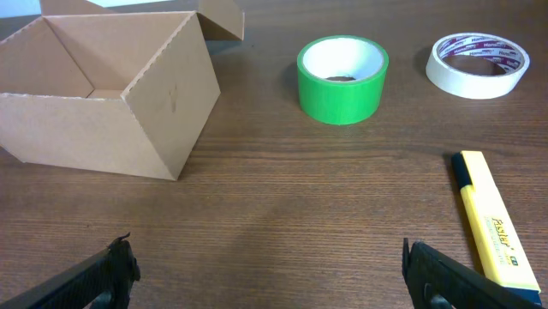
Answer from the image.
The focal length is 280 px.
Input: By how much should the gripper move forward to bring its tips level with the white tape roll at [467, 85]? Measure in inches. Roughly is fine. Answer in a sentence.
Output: Along the tool axis, the white tape roll at [467, 85] sits beyond the tool tip by 9 inches.
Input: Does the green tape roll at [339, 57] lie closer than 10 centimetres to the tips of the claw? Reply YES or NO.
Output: NO.
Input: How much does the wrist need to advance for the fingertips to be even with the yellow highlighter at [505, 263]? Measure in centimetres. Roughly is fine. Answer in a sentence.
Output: Along the gripper's pointing direction, the yellow highlighter at [505, 263] lies ahead of the fingertips by 6 centimetres.
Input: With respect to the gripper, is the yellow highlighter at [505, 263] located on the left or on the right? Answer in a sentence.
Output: In the photo, the yellow highlighter at [505, 263] is found to the right of the gripper.
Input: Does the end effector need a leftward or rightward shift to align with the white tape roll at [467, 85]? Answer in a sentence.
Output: For alignment with the white tape roll at [467, 85], the direction of travel is right.
